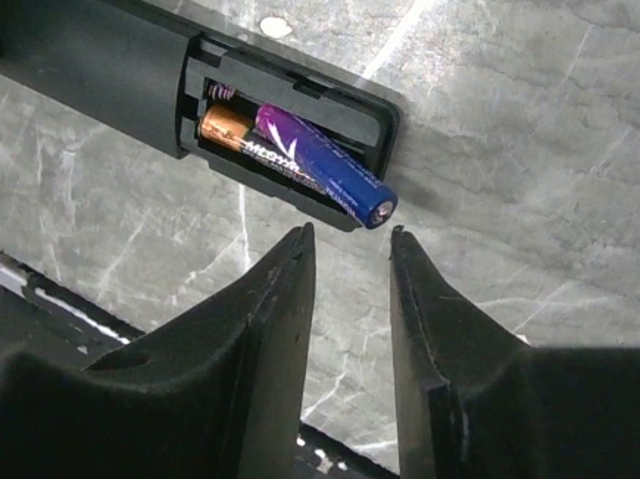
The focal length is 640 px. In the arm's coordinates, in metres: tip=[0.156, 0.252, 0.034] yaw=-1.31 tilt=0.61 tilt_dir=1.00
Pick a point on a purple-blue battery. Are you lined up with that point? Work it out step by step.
Purple-blue battery: at (356, 191)
Going straight down, the gripper lands at: (391, 196)
Gap right in the picture ≈ -0.001 m
Gap up in the picture ≈ 0.009 m
Picture right, in the arm's axes = (cos(yaw), sin(yaw)) = (cos(-1.31), sin(-1.31)) = (0.258, -0.966)
Picture up, in the arm's axes = (-sin(yaw), cos(yaw)) = (0.966, 0.258)
Move = gap right · picture right + gap up · picture up = -0.001 · (0.258, -0.966) + 0.009 · (0.966, 0.258) = (0.008, 0.003) m
Target = tip + move = (0.156, 0.252) + (0.008, 0.003) = (0.164, 0.255) m
Length of the move = √(0.008² + 0.003²) = 0.009 m
Lined up (within 0.02 m)? 0.009 < 0.02, so yes
